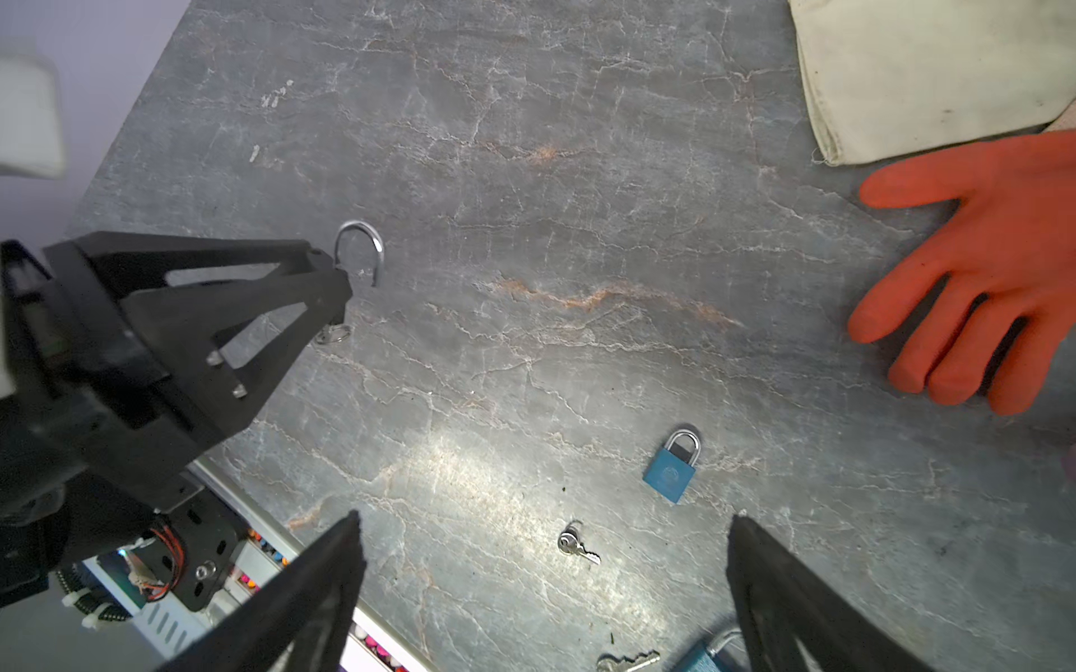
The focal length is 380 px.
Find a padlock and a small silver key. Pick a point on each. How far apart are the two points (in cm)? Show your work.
Padlock: pixel (670, 472), depth ≈ 24.2 cm
Small silver key: pixel (569, 544), depth ≈ 25.6 cm
Offset in the image plane ≈ 8.2 cm
Depth offset = 25.6 - 24.2 = 1.4 cm
Distance = √(offset in the image plane² + depth offset²) = √(8.2² + 1.4²) = 8.3 cm
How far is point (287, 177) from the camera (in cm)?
33.7
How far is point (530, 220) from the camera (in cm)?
29.0
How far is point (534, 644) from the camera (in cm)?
25.5
